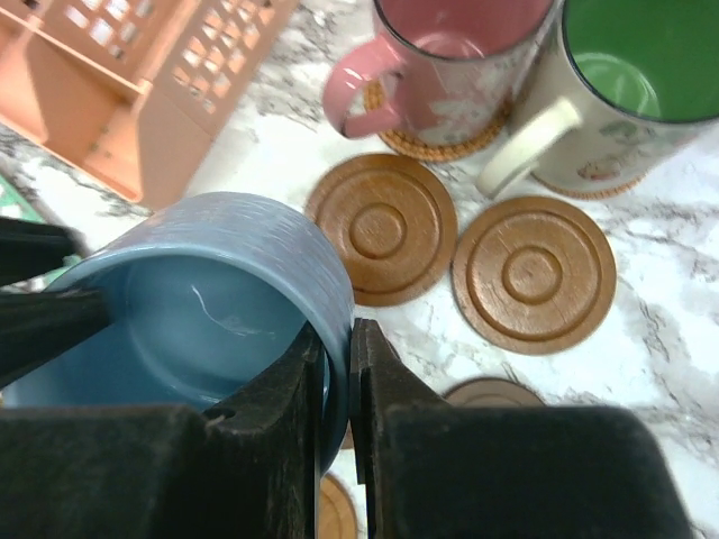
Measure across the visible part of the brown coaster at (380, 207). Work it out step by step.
Physical size ≈ 10.6 cm
Edge pixels: (351, 159), (426, 290)
Apparent size = √((426 - 351)² + (290 - 159)²) = 151 px
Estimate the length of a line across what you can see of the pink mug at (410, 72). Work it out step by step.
Physical size ≈ 9.7 cm
Edge pixels: (331, 72), (519, 72)
Apparent size = 519 - 331 = 188 px
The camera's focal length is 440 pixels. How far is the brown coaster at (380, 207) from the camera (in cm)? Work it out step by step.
Distance from the camera = focal length × physical size / apparent size = 440 × 10.6 / 151 = 30.9 cm
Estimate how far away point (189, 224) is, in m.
0.123
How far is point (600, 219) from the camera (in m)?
0.310
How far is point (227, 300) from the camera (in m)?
0.178
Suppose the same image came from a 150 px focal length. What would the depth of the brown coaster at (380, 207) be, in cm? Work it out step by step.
Distance from the camera = focal length × physical size / apparent size = 150 × 10.6 / 151 = 10.5 cm
